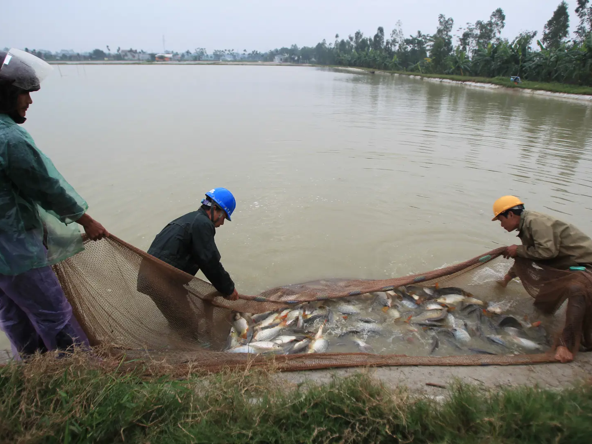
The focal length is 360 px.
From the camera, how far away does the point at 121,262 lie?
342cm

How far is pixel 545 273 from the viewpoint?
4.05 meters

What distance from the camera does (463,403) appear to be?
2.45 meters

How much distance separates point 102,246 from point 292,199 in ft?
19.4

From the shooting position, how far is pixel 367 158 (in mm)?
12052

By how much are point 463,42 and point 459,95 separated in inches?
1815

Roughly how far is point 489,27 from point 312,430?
292 ft

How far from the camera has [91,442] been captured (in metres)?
2.22

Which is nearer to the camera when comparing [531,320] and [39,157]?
[39,157]

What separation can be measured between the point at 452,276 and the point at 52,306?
4274 millimetres

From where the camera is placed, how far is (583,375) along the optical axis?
3.12 m

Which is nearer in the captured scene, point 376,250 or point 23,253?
point 23,253

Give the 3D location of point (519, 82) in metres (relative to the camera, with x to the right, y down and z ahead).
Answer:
(24.00, -15.01, 38.66)

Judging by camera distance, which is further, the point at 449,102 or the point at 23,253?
the point at 449,102

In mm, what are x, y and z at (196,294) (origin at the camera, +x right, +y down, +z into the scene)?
(-1028, 748, 3787)

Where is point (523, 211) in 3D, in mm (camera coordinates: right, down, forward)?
(2755, -126, 4340)

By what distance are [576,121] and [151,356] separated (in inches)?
931

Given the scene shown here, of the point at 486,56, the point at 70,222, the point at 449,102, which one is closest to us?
the point at 70,222

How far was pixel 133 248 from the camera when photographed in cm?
329

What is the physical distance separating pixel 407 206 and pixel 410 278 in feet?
13.6

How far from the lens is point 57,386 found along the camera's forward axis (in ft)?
8.12

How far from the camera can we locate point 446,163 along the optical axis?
11507 mm

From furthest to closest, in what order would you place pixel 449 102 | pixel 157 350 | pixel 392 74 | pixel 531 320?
pixel 392 74 > pixel 449 102 > pixel 531 320 > pixel 157 350
